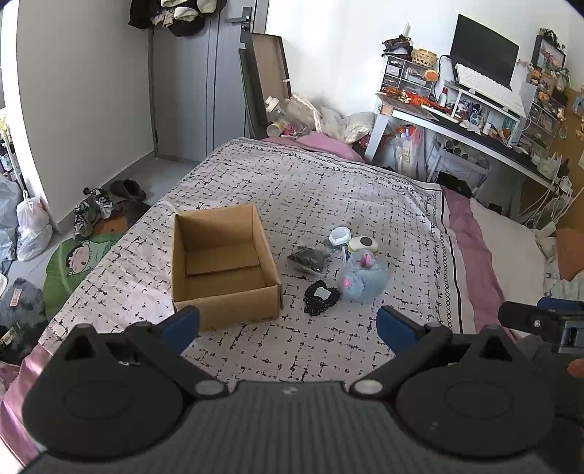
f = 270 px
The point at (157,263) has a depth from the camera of 504 millimeters.
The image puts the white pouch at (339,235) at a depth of 537 millimeters.
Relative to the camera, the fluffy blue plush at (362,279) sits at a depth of 441 millimeters.
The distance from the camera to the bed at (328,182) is 784 millimeters.
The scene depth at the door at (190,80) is 1364 millimeters.
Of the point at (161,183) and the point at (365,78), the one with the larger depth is the point at (161,183).
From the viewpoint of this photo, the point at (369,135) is 1017 millimeters away.
